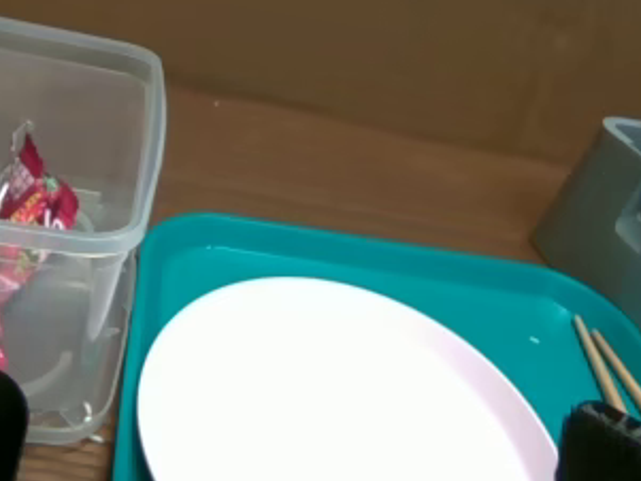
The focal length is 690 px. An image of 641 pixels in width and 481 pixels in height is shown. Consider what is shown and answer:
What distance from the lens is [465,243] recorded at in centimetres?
51.4

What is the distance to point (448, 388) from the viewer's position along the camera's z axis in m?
0.360

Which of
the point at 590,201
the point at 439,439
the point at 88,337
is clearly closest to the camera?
the point at 88,337

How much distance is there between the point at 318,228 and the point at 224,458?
0.695ft

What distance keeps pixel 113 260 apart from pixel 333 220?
267 mm

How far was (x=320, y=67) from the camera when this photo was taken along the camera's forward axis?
604mm

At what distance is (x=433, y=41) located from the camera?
0.602 m

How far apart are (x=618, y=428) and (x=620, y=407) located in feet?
1.118

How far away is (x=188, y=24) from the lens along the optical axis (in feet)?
1.863

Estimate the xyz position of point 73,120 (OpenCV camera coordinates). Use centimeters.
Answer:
(-14.0, -6.8, 37.4)

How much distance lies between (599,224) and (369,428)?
249 mm

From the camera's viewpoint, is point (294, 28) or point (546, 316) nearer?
point (546, 316)

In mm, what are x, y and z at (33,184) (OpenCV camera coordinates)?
(-150, -29, 344)

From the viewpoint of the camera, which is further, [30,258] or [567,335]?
[567,335]

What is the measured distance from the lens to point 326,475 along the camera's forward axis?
0.299 meters

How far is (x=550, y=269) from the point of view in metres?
0.473

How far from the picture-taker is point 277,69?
59.9 centimetres

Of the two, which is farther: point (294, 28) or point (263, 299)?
point (294, 28)

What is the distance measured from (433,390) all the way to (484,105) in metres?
0.360

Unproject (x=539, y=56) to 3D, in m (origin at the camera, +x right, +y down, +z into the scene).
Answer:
(0.190, -0.163, 0.623)

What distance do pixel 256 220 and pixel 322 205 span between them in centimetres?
9.1

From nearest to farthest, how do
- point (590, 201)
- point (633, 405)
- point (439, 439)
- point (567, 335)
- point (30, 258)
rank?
point (30, 258) → point (439, 439) → point (633, 405) → point (567, 335) → point (590, 201)

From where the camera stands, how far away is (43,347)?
0.824 feet
